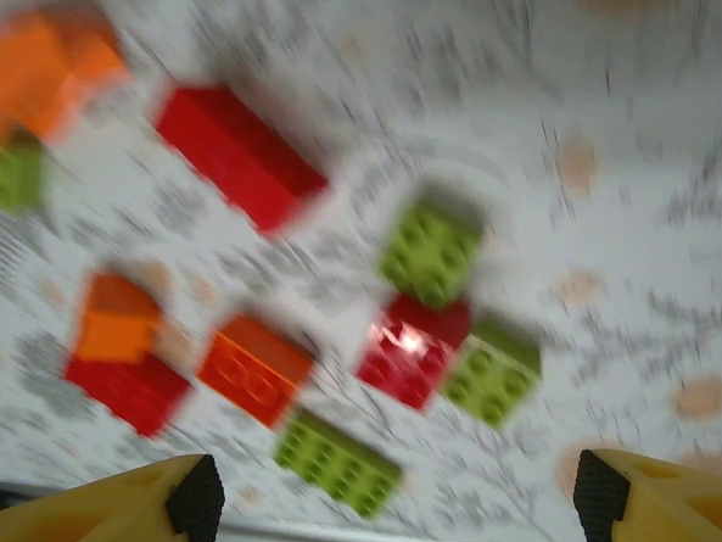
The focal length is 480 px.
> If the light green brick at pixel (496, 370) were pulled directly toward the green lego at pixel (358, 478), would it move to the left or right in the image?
left
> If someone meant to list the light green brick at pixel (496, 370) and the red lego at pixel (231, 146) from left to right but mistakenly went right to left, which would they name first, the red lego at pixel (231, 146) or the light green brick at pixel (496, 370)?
the light green brick
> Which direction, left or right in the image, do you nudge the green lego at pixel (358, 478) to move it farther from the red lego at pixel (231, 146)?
right
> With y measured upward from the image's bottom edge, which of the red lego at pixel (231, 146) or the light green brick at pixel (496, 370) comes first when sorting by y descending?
the red lego
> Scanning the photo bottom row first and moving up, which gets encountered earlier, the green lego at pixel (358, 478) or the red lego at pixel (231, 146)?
the green lego
